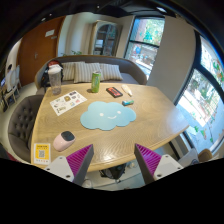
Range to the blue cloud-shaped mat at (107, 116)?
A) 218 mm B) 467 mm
B
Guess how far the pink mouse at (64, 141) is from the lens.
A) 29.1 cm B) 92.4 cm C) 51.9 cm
A
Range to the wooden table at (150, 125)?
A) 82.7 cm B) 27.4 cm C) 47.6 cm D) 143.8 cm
C
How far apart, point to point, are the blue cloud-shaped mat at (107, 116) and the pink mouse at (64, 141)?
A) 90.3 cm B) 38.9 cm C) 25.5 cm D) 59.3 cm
C
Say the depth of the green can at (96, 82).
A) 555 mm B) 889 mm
A
